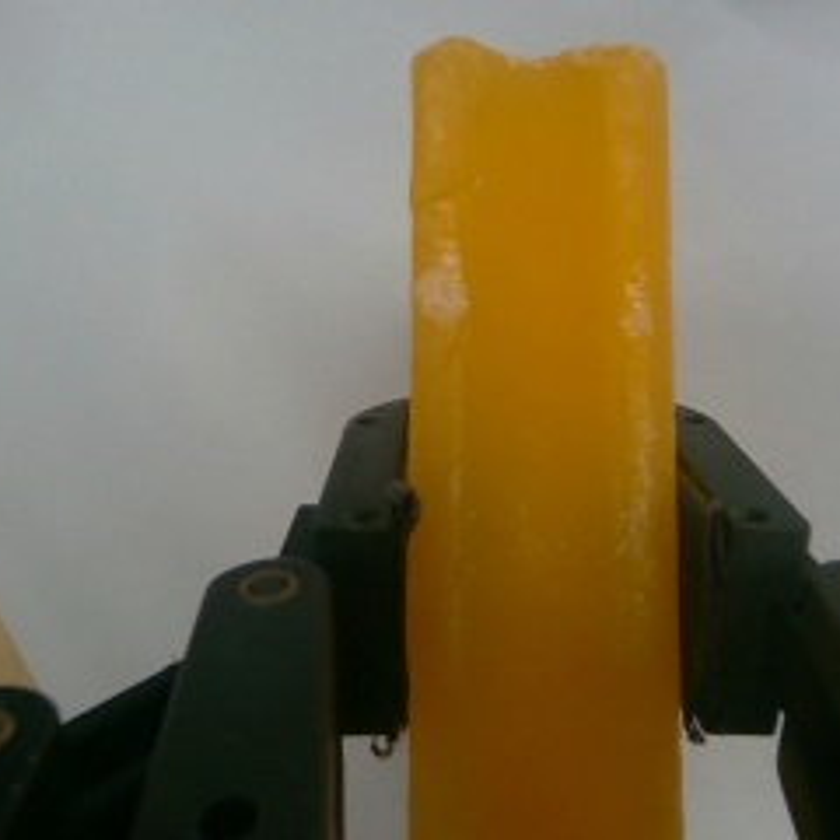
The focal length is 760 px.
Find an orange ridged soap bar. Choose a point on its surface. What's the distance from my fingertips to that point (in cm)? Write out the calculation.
Where the fingertips would meet: at (520, 463), depth ~ 11.2 cm
Orange ridged soap bar: at (540, 607), depth ~ 8.0 cm
Ahead = object depth - fingertip depth = 8.0 - 11.2 = -3.2 cm
Right of the fingertips ~ 0.0 cm
Down from the fingertips ~ 1.3 cm
Distance = sqrt(ahead**2 + right**2 + down**2) = sqrt((-3.2)**2 + 0.0**2 + 1.3**2) = 3.5 cm
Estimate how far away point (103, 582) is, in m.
0.180
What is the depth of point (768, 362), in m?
0.182
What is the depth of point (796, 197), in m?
0.190
